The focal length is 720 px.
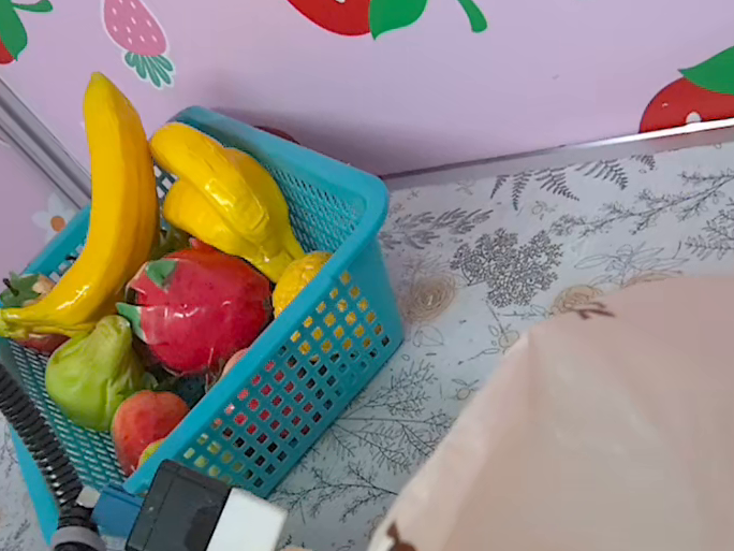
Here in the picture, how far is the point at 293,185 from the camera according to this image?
509 millimetres

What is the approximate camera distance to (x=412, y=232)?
0.56 metres

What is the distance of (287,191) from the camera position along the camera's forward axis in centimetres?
53.2

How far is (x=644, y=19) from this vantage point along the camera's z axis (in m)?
0.46

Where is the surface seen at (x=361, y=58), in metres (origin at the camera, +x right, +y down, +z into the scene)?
(-0.006, -0.152, 0.577)

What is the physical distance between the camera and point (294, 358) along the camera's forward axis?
0.41 metres

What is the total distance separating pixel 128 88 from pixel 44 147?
0.594ft

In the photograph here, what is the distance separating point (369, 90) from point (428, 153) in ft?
0.22

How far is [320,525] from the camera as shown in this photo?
417 mm

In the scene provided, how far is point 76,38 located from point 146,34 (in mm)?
91

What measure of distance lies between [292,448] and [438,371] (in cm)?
10.2

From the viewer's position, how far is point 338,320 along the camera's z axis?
0.42 m

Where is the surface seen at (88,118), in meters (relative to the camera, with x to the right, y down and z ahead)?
(-0.211, -0.107, 0.555)

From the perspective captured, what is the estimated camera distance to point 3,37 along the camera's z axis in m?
0.75

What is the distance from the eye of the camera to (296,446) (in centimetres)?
44.5

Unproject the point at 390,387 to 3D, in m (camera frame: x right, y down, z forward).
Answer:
(0.014, 0.070, 0.463)

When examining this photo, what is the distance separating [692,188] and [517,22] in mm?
154

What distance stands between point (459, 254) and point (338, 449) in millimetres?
154

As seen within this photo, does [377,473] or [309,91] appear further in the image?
[309,91]
